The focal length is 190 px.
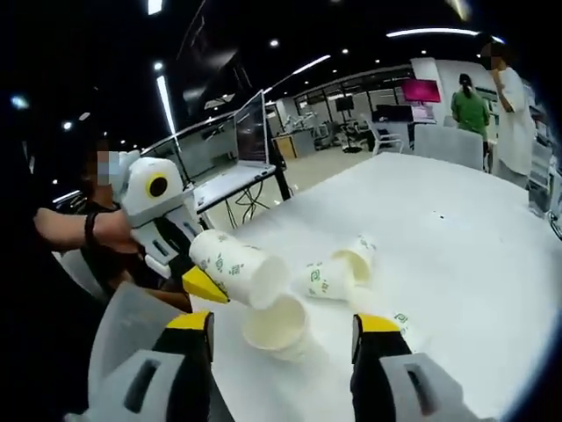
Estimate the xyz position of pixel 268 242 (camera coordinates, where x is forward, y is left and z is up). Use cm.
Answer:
(49.0, 3.6, -4.4)

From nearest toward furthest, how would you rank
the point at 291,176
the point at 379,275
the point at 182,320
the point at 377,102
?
the point at 182,320, the point at 379,275, the point at 291,176, the point at 377,102

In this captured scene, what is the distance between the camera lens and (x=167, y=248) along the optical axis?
17.2cm

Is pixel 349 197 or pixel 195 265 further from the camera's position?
pixel 349 197

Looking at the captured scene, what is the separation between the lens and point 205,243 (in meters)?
0.177

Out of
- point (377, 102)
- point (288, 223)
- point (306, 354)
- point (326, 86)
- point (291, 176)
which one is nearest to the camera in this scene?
point (306, 354)

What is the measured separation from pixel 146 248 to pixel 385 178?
75.7 cm

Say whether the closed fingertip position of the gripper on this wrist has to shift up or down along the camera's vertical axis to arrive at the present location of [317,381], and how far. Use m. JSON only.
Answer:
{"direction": "down", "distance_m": 0.149}

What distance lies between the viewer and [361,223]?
0.440 meters

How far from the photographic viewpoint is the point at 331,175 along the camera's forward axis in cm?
279.7

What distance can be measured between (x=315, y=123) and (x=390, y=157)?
477.5 cm

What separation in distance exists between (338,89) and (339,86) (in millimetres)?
96

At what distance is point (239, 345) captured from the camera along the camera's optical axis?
251 millimetres

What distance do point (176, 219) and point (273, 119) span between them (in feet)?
19.822

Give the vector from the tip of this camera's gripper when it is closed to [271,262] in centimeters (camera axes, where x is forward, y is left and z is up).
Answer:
(2.9, 2.0, 2.4)

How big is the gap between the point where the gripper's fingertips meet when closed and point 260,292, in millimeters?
39

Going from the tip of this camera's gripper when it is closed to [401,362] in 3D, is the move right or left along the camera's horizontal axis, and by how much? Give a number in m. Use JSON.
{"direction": "right", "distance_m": 0.039}

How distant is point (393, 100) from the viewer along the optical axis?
10.810 ft

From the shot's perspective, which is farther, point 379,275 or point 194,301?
point 194,301

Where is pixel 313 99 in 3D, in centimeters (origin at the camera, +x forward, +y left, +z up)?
(479.1, -98.6, 397.7)

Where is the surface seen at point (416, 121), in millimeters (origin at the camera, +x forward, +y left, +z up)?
(1792, -1924, 1484)

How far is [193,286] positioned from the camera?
158mm

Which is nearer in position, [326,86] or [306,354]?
[306,354]

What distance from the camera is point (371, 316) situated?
10.0cm

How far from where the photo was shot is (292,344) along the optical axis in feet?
0.548

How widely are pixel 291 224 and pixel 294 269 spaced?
18.5 cm

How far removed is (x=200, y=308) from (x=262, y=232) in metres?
0.282
